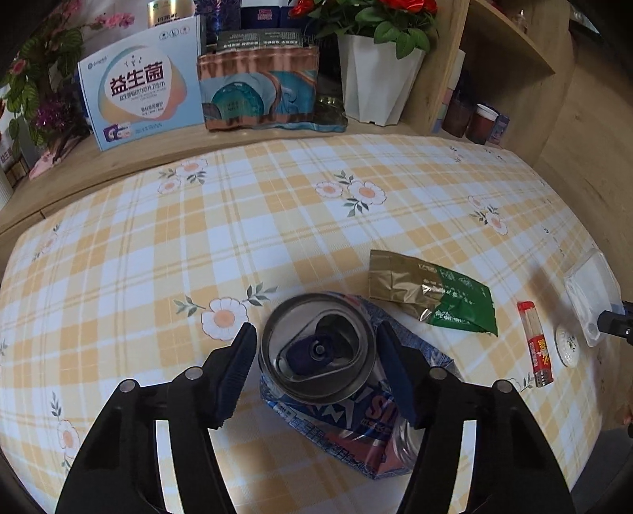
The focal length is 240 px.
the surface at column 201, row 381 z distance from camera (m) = 0.07
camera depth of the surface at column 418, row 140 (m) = 0.35
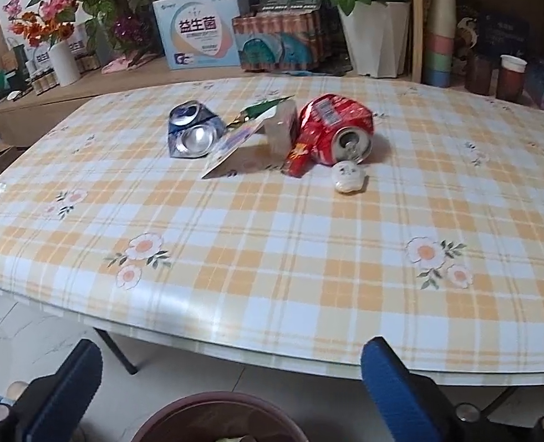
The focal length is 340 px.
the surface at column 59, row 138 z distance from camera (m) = 0.59
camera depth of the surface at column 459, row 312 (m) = 0.24
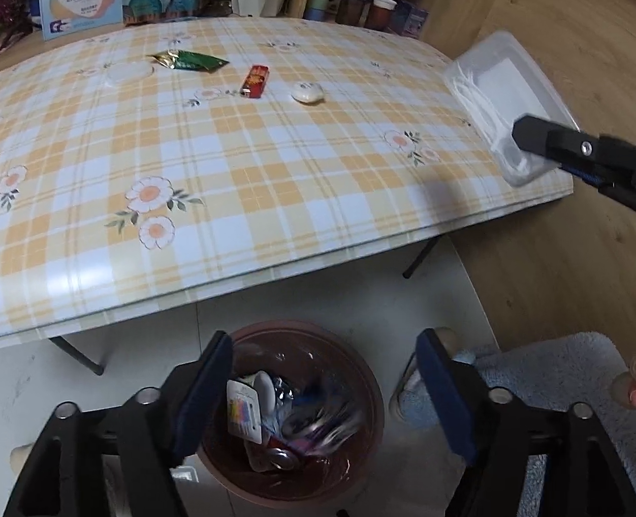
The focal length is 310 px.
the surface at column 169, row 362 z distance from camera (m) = 0.59
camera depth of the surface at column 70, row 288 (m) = 0.17
